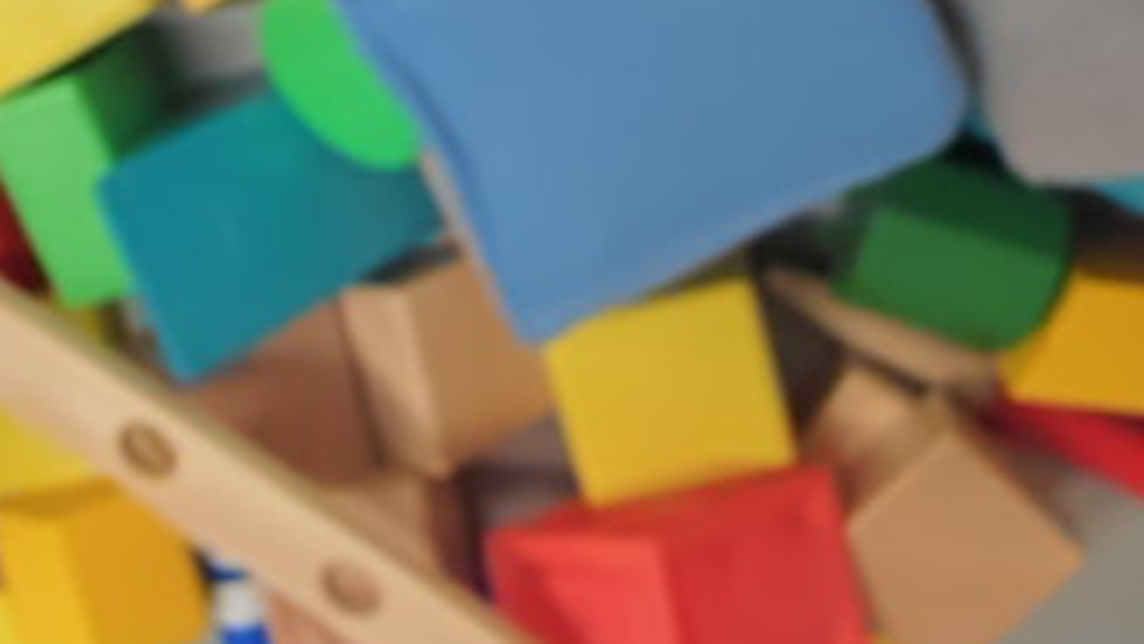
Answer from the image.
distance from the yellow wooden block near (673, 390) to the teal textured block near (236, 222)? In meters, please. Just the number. 0.096
